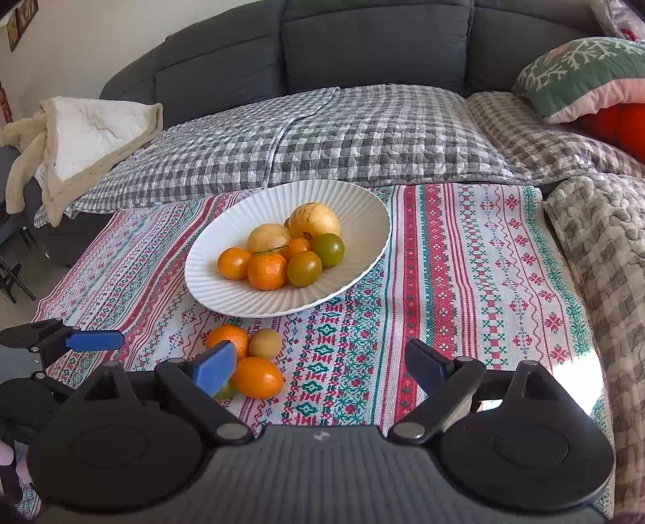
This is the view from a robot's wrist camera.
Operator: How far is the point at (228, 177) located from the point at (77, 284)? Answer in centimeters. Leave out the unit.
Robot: 33.3
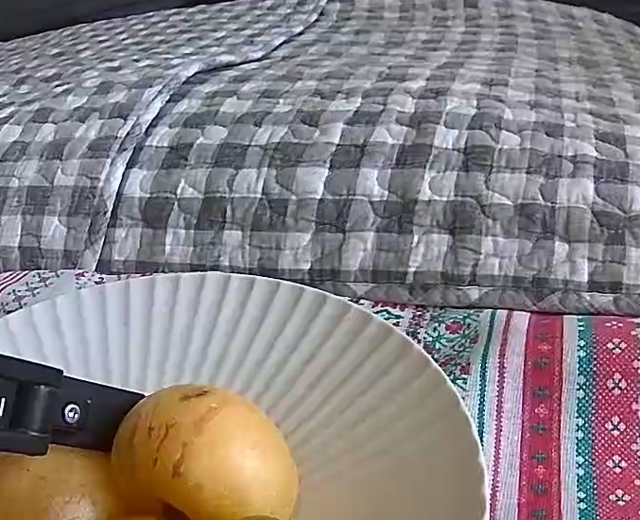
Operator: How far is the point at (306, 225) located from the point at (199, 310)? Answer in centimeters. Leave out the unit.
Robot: 8.3
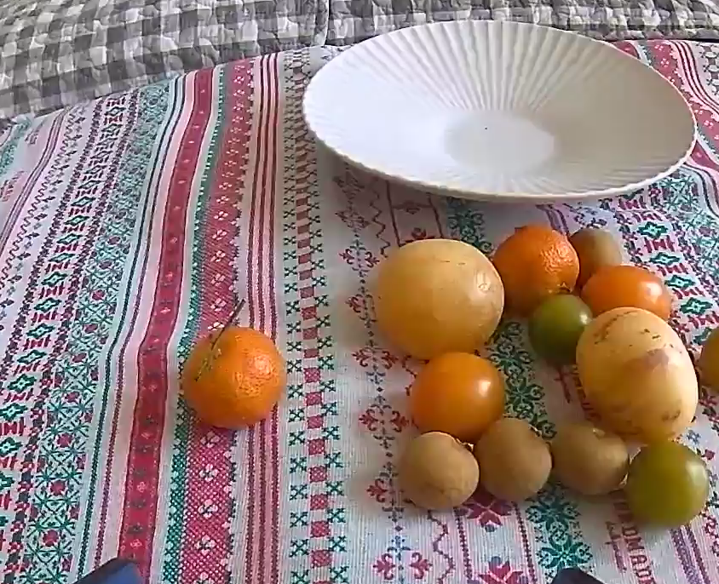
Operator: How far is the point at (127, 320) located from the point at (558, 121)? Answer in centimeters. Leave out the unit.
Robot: 26.4
